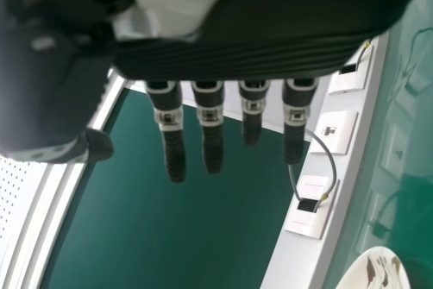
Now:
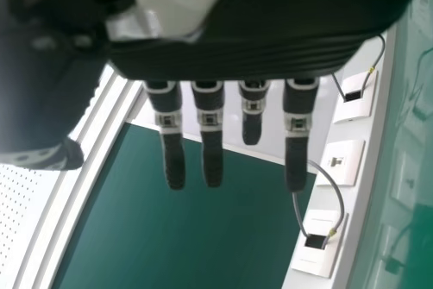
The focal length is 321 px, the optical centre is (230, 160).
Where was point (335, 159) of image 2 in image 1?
[328, 128]
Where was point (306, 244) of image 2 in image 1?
[299, 207]
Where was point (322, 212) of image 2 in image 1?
[315, 178]
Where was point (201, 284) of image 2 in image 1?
[198, 244]
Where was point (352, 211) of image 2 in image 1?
[343, 178]
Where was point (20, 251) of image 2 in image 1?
[21, 214]
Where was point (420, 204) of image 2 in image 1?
[407, 174]
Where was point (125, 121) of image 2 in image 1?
[124, 86]
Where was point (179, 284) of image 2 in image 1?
[177, 244]
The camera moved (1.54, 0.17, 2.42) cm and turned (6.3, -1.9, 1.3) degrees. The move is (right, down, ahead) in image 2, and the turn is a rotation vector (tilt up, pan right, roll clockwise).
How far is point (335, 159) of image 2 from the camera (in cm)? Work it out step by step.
Match in image 1: (328, 128)
Lens distortion: small
With the camera's turn undone = (328, 128) rotated by (-6.3, 1.9, -1.3) degrees = (339, 161)
Shift in x = 339 - 335 = 4 px, too small to triangulate
Depth: about 55.8 cm
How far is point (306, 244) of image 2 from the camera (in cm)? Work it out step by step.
Match in image 1: (299, 207)
Lens distortion: small
With the camera's turn undone = (299, 207) rotated by (-6.3, 1.9, -1.3) degrees = (313, 243)
Shift in x = 313 - 306 = 7 px, too small to triangulate
Depth: about 51.9 cm
